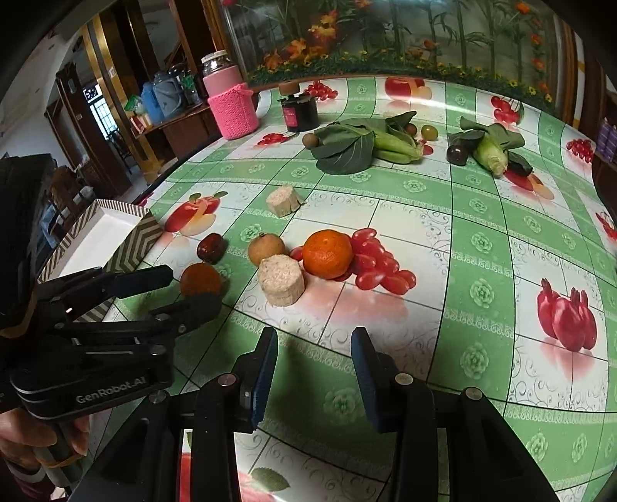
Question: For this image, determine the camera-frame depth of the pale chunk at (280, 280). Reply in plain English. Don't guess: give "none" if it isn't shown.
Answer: The pale chunk at (280, 280) lies at roughly 0.149 m from the camera.

